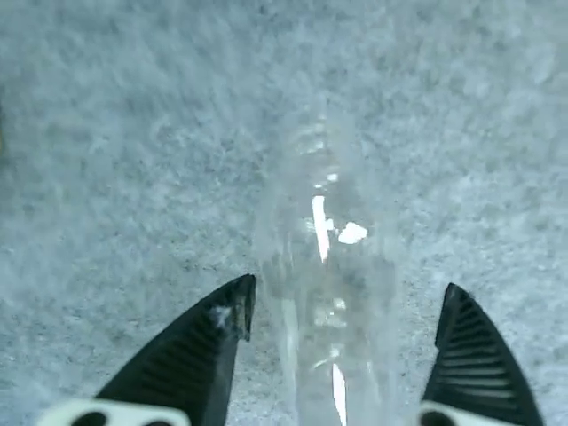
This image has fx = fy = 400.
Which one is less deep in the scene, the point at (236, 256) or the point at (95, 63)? the point at (95, 63)
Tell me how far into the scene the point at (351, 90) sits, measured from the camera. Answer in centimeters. about 11.8 centimetres
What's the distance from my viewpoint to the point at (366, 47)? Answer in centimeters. about 11.2 centimetres
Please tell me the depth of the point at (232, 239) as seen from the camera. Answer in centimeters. about 14.7 centimetres
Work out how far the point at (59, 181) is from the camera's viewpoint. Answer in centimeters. about 14.2 centimetres
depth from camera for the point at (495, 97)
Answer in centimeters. about 11.5 centimetres
